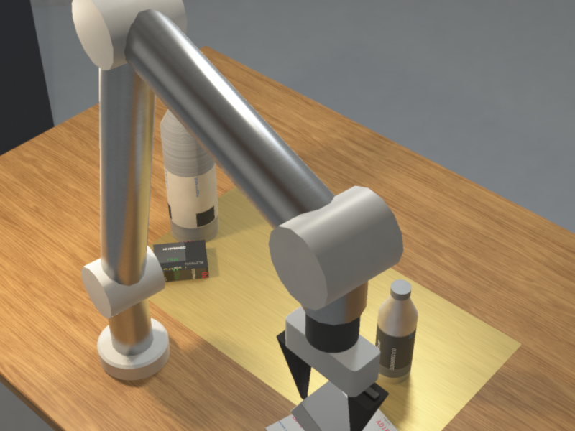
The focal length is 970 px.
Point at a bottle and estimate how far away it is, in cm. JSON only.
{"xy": [188, 184], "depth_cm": 163.6}
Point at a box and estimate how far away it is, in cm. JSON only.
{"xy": [182, 260], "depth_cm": 166.0}
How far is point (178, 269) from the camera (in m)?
1.643
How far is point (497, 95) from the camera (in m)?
3.457
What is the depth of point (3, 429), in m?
2.363
